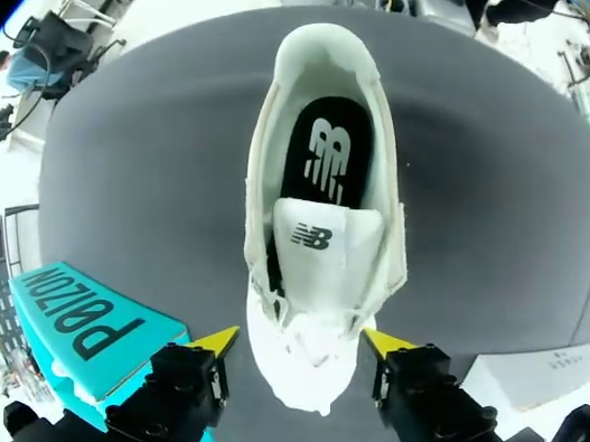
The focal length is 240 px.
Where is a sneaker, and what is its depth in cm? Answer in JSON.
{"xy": [326, 257], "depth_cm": 11.9}
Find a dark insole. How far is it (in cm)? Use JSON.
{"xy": [330, 148], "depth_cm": 15.1}
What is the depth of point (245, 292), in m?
0.23
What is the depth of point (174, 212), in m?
0.23
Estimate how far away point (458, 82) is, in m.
0.16
